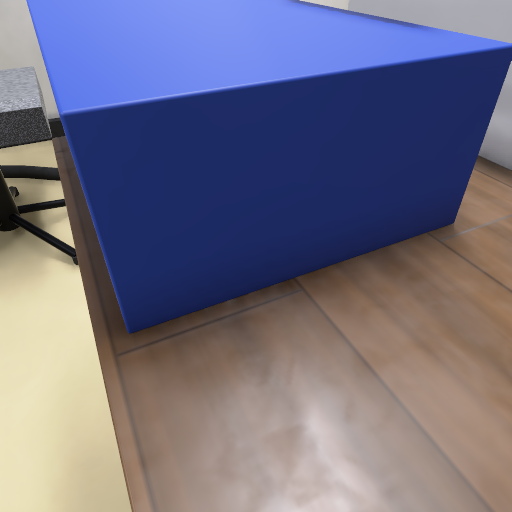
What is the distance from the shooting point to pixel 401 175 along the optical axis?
0.923 ft

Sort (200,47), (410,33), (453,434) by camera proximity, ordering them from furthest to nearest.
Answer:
(410,33) → (200,47) → (453,434)

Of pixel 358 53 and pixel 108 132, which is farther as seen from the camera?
pixel 358 53

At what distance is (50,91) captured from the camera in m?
2.420

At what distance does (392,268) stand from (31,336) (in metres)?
1.281

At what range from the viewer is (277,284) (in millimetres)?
289

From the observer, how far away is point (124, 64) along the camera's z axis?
22.9 cm

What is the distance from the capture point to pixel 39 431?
1018mm

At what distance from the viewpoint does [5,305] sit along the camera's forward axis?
4.503ft

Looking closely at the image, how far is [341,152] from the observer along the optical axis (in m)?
0.245

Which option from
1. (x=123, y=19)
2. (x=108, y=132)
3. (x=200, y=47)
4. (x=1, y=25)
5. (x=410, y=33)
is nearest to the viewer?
(x=108, y=132)

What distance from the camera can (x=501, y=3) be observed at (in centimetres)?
38.5

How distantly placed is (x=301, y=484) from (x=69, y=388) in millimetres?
1109

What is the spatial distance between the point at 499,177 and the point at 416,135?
8.10 inches

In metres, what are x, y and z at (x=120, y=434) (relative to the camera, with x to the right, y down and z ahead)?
(-0.068, 0.090, 0.203)

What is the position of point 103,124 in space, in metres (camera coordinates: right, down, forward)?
(-0.067, -0.058, 0.176)

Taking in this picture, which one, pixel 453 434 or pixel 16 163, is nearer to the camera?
pixel 453 434

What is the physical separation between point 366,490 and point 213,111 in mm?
190

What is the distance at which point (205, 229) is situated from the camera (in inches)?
9.16

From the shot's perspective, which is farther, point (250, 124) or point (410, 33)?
point (410, 33)

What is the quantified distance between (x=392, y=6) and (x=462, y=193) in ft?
1.032

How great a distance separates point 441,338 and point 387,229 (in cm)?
9.5

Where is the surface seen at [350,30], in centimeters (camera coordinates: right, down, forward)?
(7.2, -17.1, 30.4)
